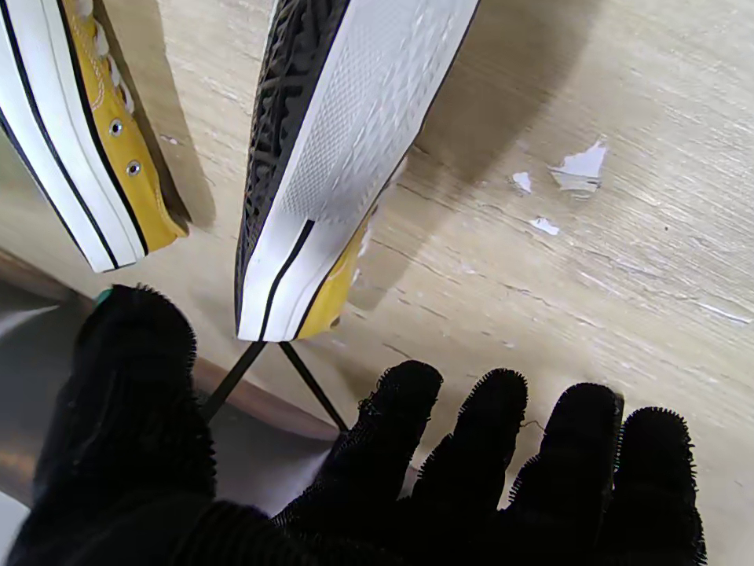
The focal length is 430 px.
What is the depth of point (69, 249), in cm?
46.5
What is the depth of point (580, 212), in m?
0.175
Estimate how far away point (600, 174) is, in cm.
15.9
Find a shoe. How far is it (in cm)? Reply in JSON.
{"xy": [31, 45], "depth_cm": 17.3}
